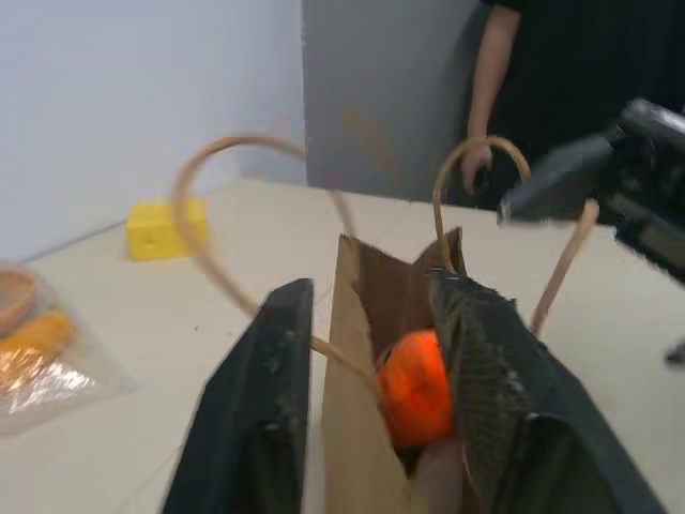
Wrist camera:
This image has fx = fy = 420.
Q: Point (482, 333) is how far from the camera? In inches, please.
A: Depth: 2.8 inches.
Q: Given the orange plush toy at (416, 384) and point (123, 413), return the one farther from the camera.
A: The more distant is point (123, 413).
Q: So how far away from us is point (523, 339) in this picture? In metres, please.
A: Depth: 0.070 metres.
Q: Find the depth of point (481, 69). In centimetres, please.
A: Roughly 89.9 centimetres.
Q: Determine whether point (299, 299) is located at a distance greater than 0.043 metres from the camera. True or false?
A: true
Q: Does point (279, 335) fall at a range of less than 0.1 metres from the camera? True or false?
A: true
